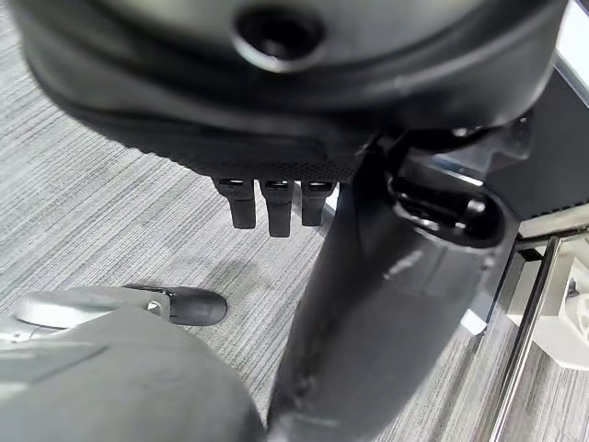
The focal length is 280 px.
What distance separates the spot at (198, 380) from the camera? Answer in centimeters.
approx. 16.1 centimeters
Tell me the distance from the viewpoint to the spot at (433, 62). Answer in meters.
approx. 0.044 meters
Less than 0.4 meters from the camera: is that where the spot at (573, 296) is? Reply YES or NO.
NO
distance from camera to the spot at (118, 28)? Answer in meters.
approx. 0.041 meters
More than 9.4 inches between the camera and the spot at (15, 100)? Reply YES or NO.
YES
